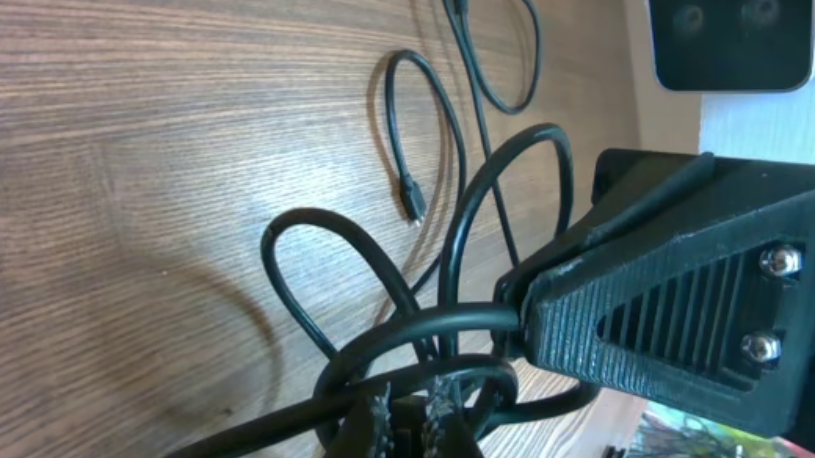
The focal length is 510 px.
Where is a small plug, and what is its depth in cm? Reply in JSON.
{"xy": [412, 198], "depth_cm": 32.4}
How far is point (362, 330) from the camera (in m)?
0.286
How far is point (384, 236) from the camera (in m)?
0.307
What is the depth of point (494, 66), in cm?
44.2
